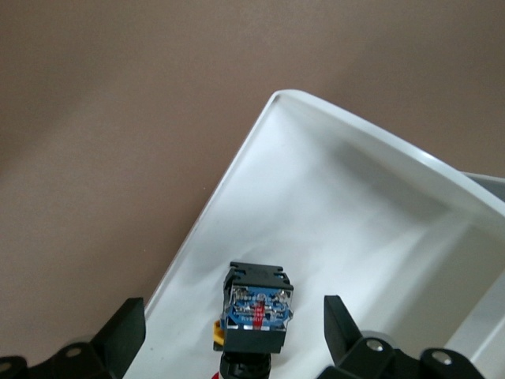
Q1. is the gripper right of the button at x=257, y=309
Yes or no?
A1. no

